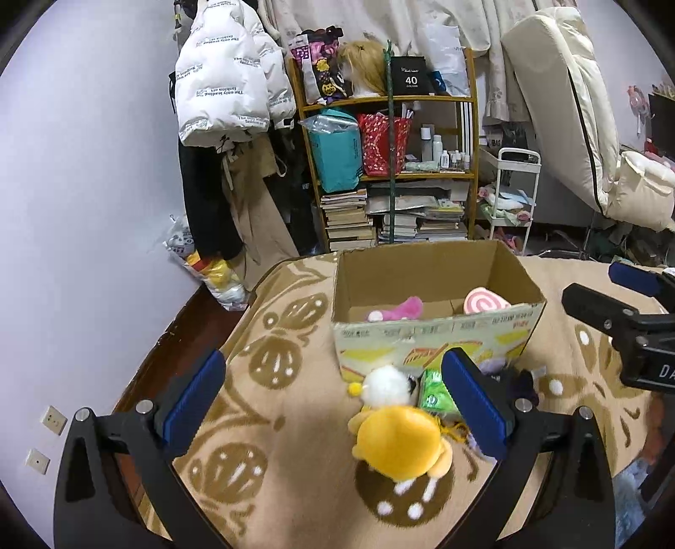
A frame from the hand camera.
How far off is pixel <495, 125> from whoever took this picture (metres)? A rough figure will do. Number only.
0.74
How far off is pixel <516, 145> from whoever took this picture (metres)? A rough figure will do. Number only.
0.67
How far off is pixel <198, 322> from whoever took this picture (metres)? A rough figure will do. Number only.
1.14
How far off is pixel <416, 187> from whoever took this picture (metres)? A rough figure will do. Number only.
1.05
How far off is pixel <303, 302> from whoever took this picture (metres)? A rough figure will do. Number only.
0.47
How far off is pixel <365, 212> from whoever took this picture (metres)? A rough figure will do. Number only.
1.08
